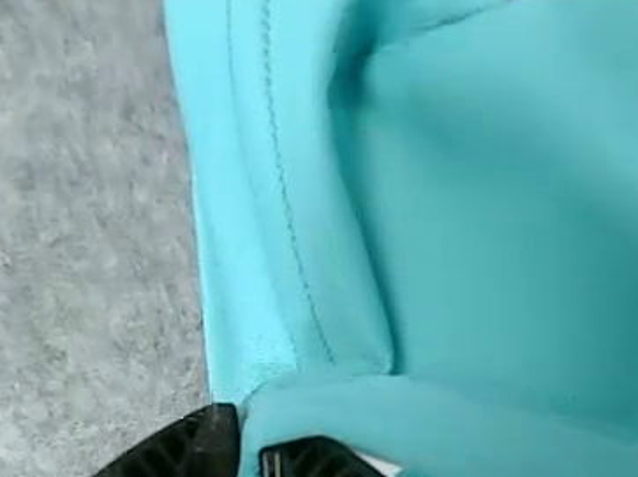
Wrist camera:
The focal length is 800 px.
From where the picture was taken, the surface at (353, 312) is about 0.152 metres away.
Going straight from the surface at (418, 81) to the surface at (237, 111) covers 0.033 metres.
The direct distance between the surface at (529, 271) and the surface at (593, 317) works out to 0.015 metres.
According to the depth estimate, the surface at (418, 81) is 0.148 metres from the camera.
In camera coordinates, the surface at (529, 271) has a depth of 0.156 metres.
